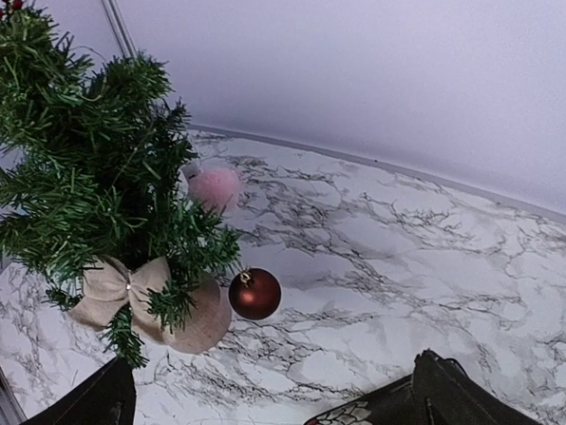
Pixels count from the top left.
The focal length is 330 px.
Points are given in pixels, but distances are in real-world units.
* **point-to-point distance point [540, 353]–point [418, 63]:** 44 centimeters
* **point [540, 353]-to-point [418, 63] depth gap:** 14 centimeters
* **depth of point [337, 55]:** 50 centimeters
* **deeper object, point [461, 6] vs point [542, 209]:** Point [542, 209]
